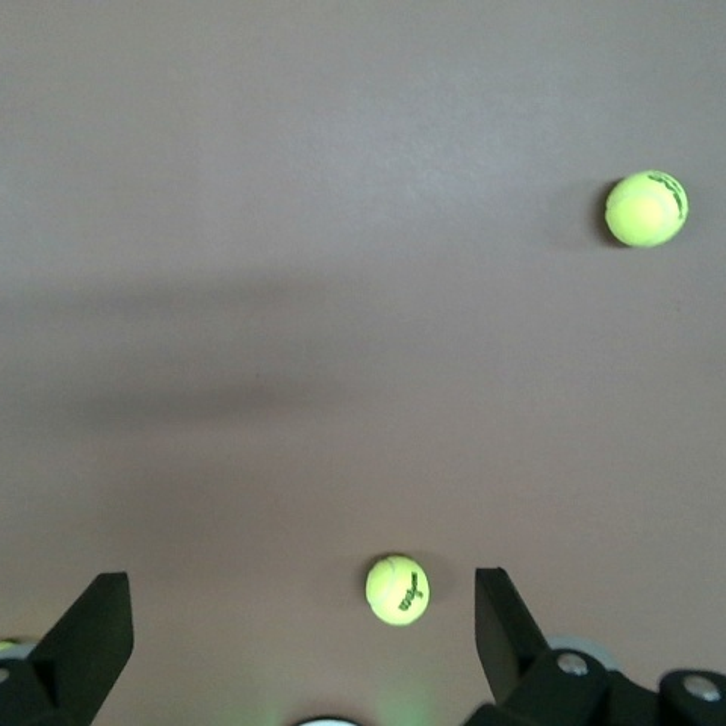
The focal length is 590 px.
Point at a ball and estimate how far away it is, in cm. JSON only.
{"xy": [646, 210], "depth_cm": 50.6}
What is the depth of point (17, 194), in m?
0.553
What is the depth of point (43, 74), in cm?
52.6
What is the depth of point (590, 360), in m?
0.597
